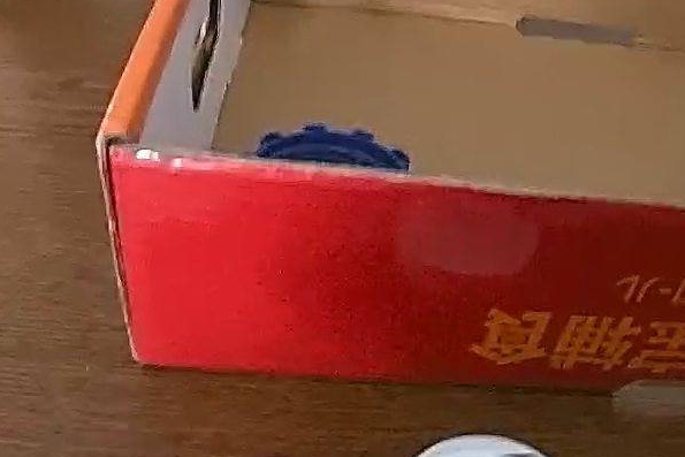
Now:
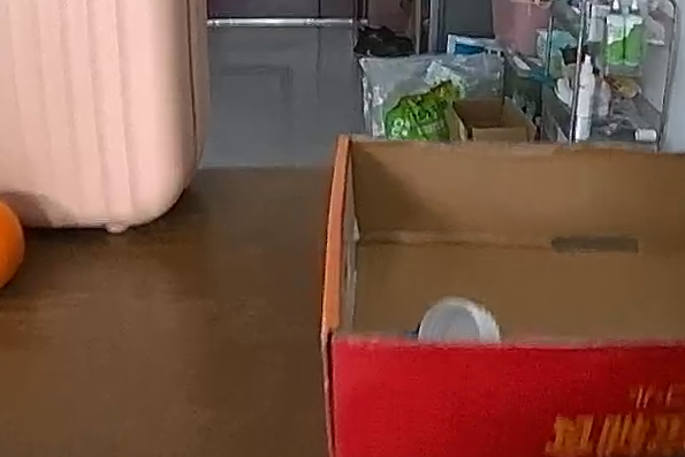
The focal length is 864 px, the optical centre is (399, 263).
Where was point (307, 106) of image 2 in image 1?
out of view
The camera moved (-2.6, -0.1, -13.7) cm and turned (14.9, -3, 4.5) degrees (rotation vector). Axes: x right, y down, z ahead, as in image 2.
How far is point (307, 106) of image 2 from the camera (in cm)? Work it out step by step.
In image 1: out of view, so can't triangulate
Depth ≈ 336.8 cm
